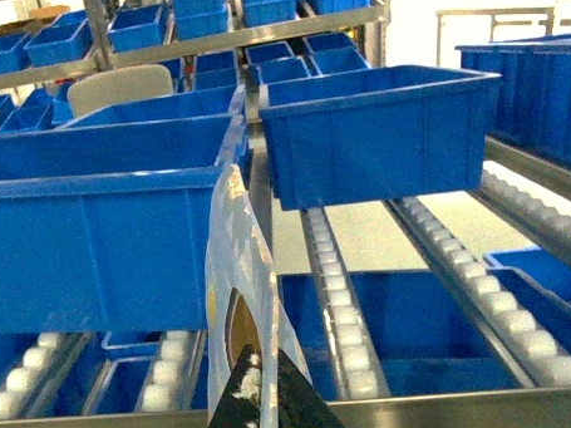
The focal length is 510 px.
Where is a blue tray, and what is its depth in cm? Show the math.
Location: (418, 147)
Endpoints: (267, 146), (485, 122)
Apparent span = √((485 - 267)² + (146 - 122)²) = 219 px
True span ≈ 32.8 cm
Distance from the camera = focal length · true span / apparent span = 510 · 32.8 / 219 = 76.4 cm
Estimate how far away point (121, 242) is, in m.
0.497
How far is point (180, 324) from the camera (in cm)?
52.6
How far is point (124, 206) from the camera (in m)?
0.478
